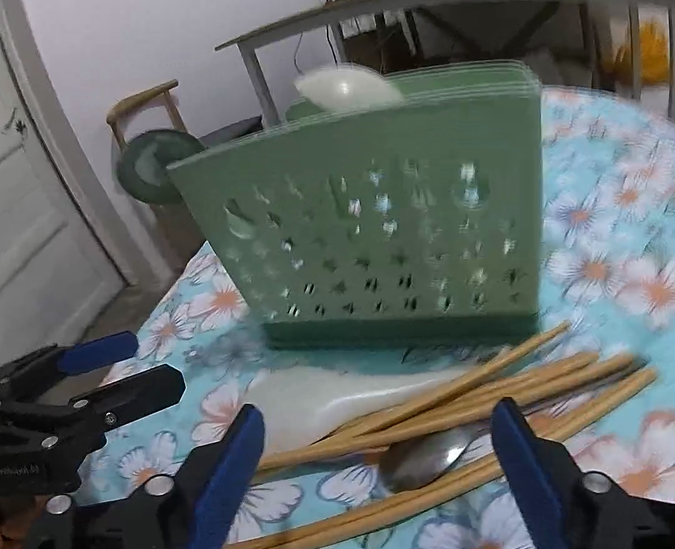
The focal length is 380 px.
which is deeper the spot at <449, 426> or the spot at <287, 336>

The spot at <287, 336> is the more distant one.

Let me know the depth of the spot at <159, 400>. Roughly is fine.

15cm.

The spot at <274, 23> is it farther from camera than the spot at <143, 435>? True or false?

True.

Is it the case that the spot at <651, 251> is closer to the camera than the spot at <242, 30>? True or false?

True.

